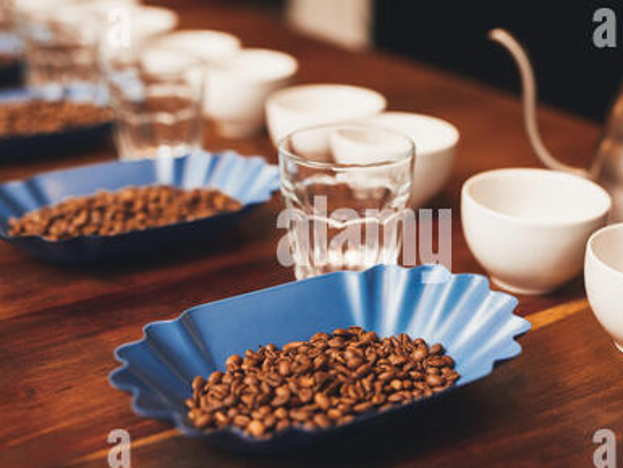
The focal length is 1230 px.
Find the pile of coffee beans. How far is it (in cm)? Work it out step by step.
Position in the image: (319, 381)
Opposite edges: (186, 404), (452, 358)
Size in pixels = √((452 - 186)² + (404 - 358)²) = 270 px
True size ≈ 14.4 cm
Distance from the camera = focal length × true size / size in pixels = 1230 × 14.4 / 270 = 65.6 cm
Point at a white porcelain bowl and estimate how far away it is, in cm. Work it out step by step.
Position in the image: (531, 225)
Opposite edges: (465, 229), (606, 221)
Size in pixels = √((606 - 465)² + (229 - 221)²) = 141 px
True size ≈ 8.8 cm
Distance from the camera = focal length × true size / size in pixels = 1230 × 8.8 / 141 = 76.8 cm
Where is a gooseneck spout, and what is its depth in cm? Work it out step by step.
Position in the image: (531, 101)
Opposite edges: (502, 29), (560, 170)
Size in pixels = √((560 - 502)² + (170 - 29)²) = 152 px
True size ≈ 10.5 cm
Distance from the camera = focal length × true size / size in pixels = 1230 × 10.5 / 152 = 85.0 cm
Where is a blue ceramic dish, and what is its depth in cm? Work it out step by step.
Position in the image: (296, 318)
Opposite edges: (112, 373), (517, 302)
Size in pixels = √((517 - 112)² + (373 - 302)²) = 411 px
True size ≈ 23.5 cm
Distance from the camera = focal length × true size / size in pixels = 1230 × 23.5 / 411 = 70.3 cm
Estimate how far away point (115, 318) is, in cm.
76.0
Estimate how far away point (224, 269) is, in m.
0.819
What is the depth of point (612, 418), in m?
0.674
